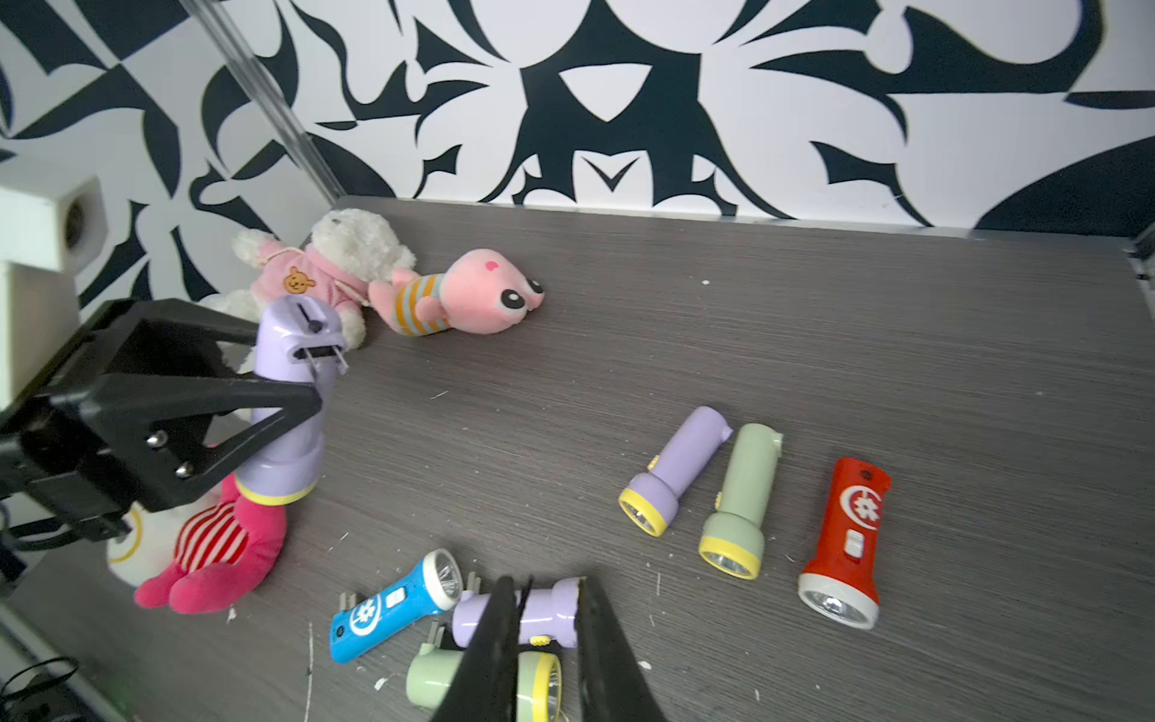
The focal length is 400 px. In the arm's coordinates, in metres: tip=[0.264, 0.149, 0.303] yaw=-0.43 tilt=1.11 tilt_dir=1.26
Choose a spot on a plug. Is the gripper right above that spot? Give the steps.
Plug: pixel (318, 354)
Going straight down, the gripper lands at: (645, 655)
Offset right in the picture ≈ -0.128 m
Offset up in the picture ≈ 0.105 m
Picture right, in the arm's axes = (cos(yaw), sin(yaw)) = (cos(-0.43), sin(-0.43)) = (0.909, -0.417)
Picture up, in the arm's axes = (-sin(yaw), cos(yaw)) = (0.417, 0.909)
Move = offset right * picture right + offset up * picture up = -0.128 * (0.909, -0.417) + 0.105 * (0.417, 0.909) = (-0.073, 0.149) m
Goal = tip + move = (0.264, 0.149) + (-0.073, 0.149) = (0.191, 0.298) m
Length of the move = sqrt((-0.073)^2 + 0.149^2) = 0.166 m
Lined up (within 0.02 m)? 0.166 >= 0.02, so no
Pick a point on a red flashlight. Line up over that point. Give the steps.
Red flashlight: pixel (847, 537)
Going straight down, the gripper lands at: (645, 655)
Offset right in the picture ≈ 0.159 m
Offset up in the picture ≈ 0.065 m
Picture right, in the arm's axes = (cos(yaw), sin(yaw)) = (cos(-0.43), sin(-0.43)) = (0.909, -0.417)
Picture up, in the arm's axes = (-sin(yaw), cos(yaw)) = (0.417, 0.909)
Move = offset right * picture right + offset up * picture up = 0.159 * (0.909, -0.417) + 0.065 * (0.417, 0.909) = (0.172, -0.007) m
Goal = tip + move = (0.264, 0.149) + (0.172, -0.007) = (0.436, 0.142) m
Length of the move = sqrt(0.172^2 + (-0.007)^2) = 0.172 m
Already lined up (within 0.02 m)? 0.172 >= 0.02, so no
